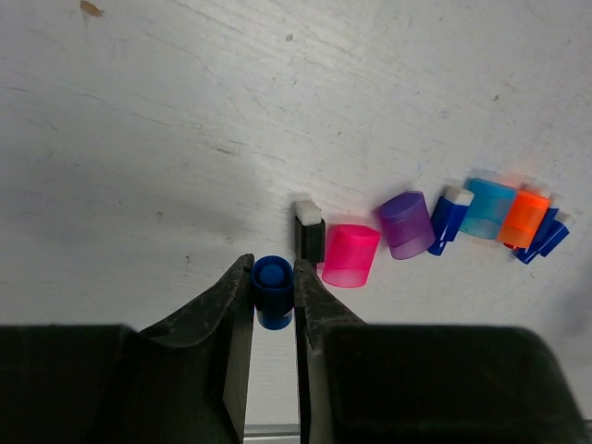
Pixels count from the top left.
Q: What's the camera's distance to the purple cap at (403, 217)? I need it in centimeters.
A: 18.5 centimeters.
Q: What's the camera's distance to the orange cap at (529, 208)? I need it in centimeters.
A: 20.5 centimeters.
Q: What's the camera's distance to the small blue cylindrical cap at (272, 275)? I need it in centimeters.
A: 12.4 centimeters.
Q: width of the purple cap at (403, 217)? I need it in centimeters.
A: 2.5 centimeters.
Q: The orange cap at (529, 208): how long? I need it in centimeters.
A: 3.2 centimeters.
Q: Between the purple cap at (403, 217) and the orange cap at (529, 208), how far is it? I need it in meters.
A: 0.081 meters.
